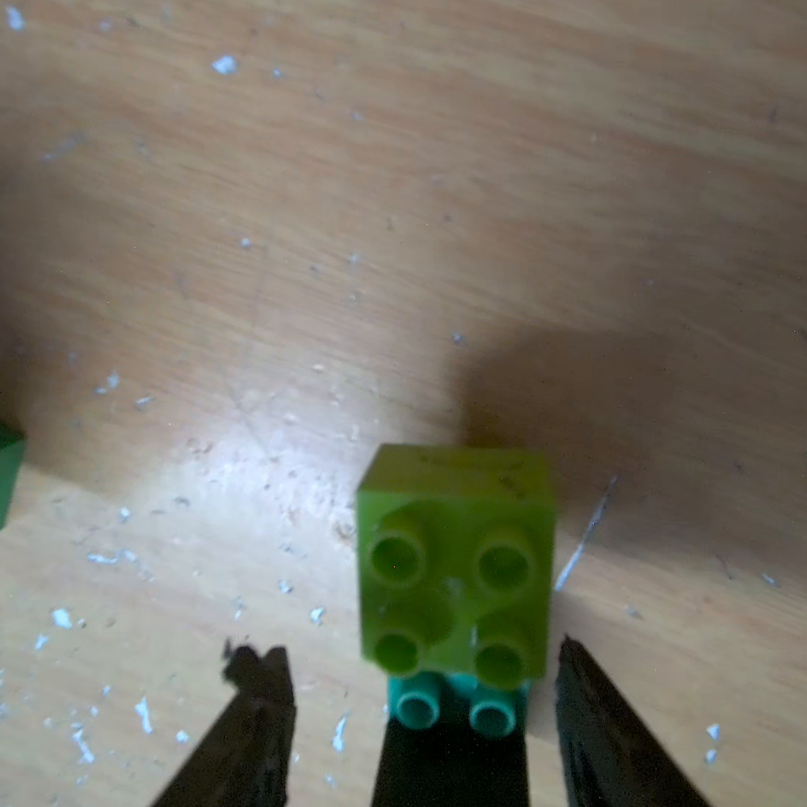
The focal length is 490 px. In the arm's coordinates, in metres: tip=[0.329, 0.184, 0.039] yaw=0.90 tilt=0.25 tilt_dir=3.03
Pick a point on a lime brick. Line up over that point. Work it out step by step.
Lime brick: at (455, 558)
Going straight down, the gripper lands at: (431, 576)
Error right in the image ≈ 0.008 m
Error up in the image ≈ 0.029 m
Image right, in the arm's axes = (cos(yaw), sin(yaw)) = (cos(0.90), sin(0.90)) = (0.622, 0.783)
Image up, in the arm's axes = (-sin(yaw), cos(yaw)) = (-0.783, 0.622)
Move = error right × image right + error up × image up = 0.008 × (0.622, 0.783) + 0.029 × (-0.783, 0.622) = (-0.018, 0.024) m
Target = tip + move = (0.329, 0.184) + (-0.018, 0.024) = (0.311, 0.208) m
Distance to move = √((-0.018)² + 0.024²) = 0.030 m
Already lined up (within 0.02 m)? 0.030 ≥ 0.02, so no
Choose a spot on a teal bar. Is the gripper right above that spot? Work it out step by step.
Teal bar: at (455, 711)
Going straight down, the gripper lands at: (431, 576)
Error right in the image ≈ 0.007 m
Error up in the image ≈ -0.017 m
Image right, in the arm's axes = (cos(yaw), sin(yaw)) = (cos(0.90), sin(0.90)) = (0.622, 0.783)
Image up, in the arm's axes = (-sin(yaw), cos(yaw)) = (-0.783, 0.622)
Move = error right × image right + error up × image up = 0.007 × (0.622, 0.783) + (-0.017) × (-0.783, 0.622) = (0.018, -0.005) m
Target = tip + move = (0.329, 0.184) + (0.018, -0.005) = (0.347, 0.179) m
Distance to move = √(0.018² + (-0.005)²) = 0.019 m
Lined up (within 0.02 m)? 0.019 < 0.02, so yes
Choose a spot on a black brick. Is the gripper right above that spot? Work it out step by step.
Black brick: at (450, 779)
Going straight down, the gripper lands at: (431, 576)
Error right in the image ≈ 0.007 m
Error up in the image ≈ -0.024 m
Image right, in the arm's axes = (cos(yaw), sin(yaw)) = (cos(0.90), sin(0.90)) = (0.622, 0.783)
Image up, in the arm's axes = (-sin(yaw), cos(yaw)) = (-0.783, 0.622)
Move = error right × image right + error up × image up = 0.007 × (0.622, 0.783) + (-0.024) × (-0.783, 0.622) = (0.023, -0.009) m
Target = tip + move = (0.329, 0.184) + (0.023, -0.009) = (0.352, 0.175) m
Distance to move = √(0.023² + (-0.009)²) = 0.025 m
Lined up (within 0.02 m)? 0.025 ≥ 0.02, so no
